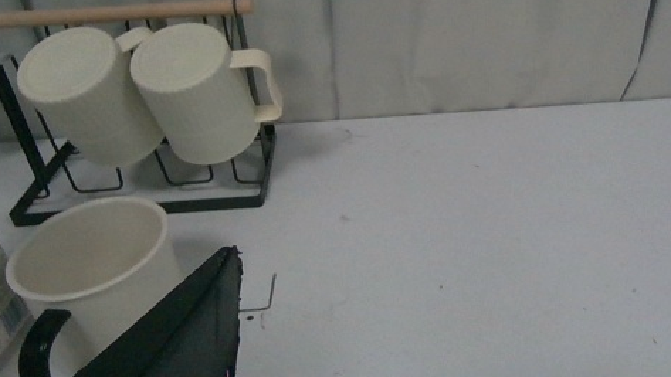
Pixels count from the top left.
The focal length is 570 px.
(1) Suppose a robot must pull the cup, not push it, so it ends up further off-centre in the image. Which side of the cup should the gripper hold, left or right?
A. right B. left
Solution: B
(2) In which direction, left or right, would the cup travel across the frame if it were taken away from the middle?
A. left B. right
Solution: A
